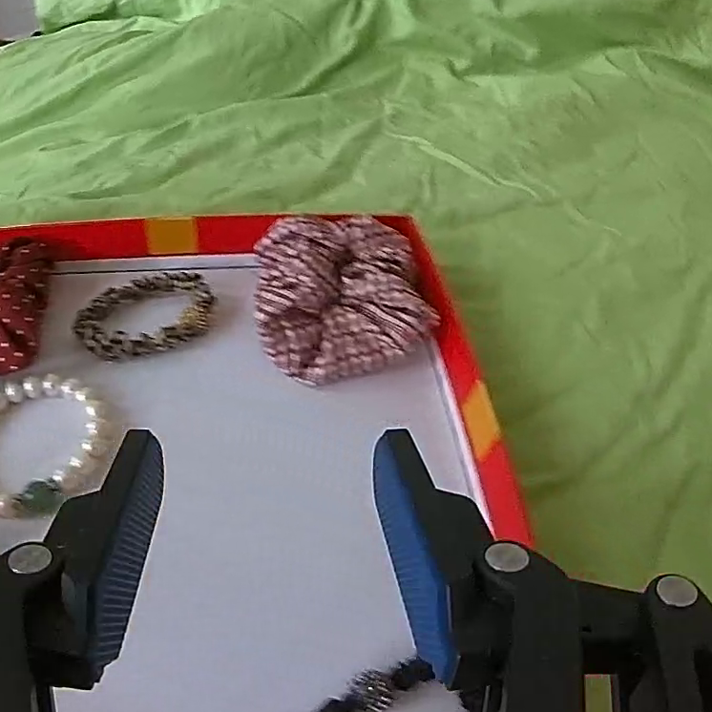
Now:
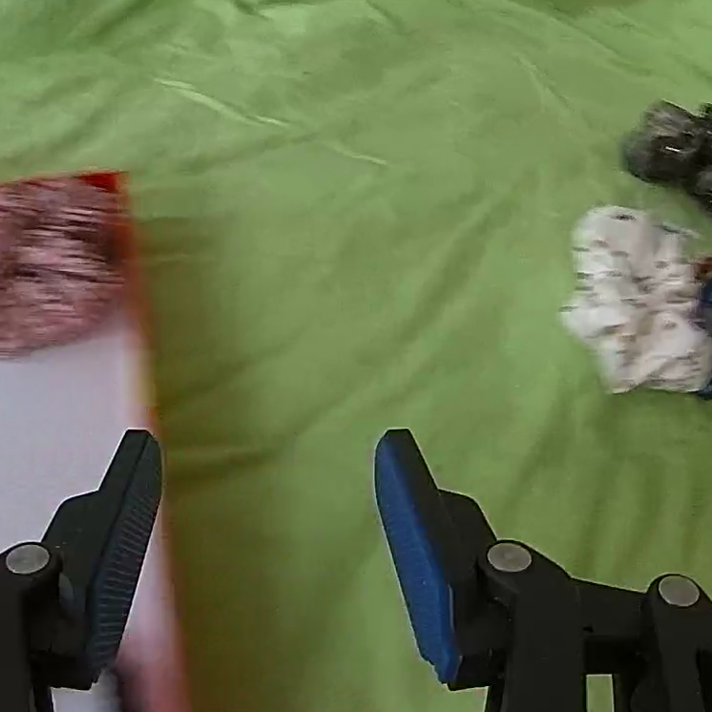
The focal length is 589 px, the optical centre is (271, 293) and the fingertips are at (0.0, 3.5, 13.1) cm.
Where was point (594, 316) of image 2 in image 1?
out of view
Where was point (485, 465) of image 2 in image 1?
out of view
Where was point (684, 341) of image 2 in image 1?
out of view
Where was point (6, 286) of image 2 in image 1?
[325, 314]
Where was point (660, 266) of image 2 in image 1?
out of view
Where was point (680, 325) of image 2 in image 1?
out of view
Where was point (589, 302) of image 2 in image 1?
out of view
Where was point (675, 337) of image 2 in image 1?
out of view
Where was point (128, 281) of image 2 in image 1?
[443, 318]
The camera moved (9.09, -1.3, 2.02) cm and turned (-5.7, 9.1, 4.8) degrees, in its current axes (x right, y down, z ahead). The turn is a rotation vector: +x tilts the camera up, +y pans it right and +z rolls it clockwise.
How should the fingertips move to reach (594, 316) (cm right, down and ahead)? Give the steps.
Match in image 1: out of view, so can't triangulate
Depth by eye ≈ 20.1 cm
Right of the camera ≈ 12.4 cm
Down from the camera ≈ 0.9 cm
From the fingertips = (right, down, depth) - fingertips = (12.4, 0.9, 20.1) - (0.0, 3.5, 13.1) = (12.4, -2.6, 7.0) cm
If I closed now, would that point be between the fingertips? no
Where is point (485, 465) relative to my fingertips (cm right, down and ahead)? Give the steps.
Match in image 1: out of view, so can't triangulate
Depth by eye ≈ 19.7 cm
Right of the camera ≈ 7.8 cm
Down from the camera ≈ 6.2 cm
From the fingertips = (right, down, depth) - fingertips = (7.8, 6.2, 19.7) - (0.0, 3.5, 13.1) = (7.8, 2.7, 6.6) cm
If I closed now, would that point be between the fingertips? no
